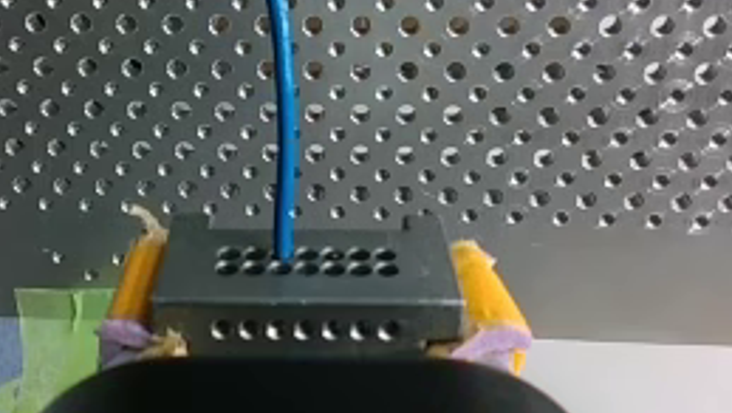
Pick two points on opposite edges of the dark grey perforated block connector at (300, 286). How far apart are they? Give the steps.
True span ~ 4.0 cm
Endpoints: (157, 283), (457, 290)
Apparent span = sqrt((457 - 157)**2 + (290 - 283)**2) = 300 px
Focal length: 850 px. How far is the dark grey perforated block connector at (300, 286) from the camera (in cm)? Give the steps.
Distance = focal length * true span / apparent span = 850 * 4.0 / 300 = 11.3 cm
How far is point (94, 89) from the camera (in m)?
0.379
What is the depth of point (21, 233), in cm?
41.7
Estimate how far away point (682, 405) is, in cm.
45.5
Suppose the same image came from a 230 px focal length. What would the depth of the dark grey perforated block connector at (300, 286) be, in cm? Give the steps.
Distance = focal length * true span / apparent span = 230 * 4.0 / 300 = 3.1 cm
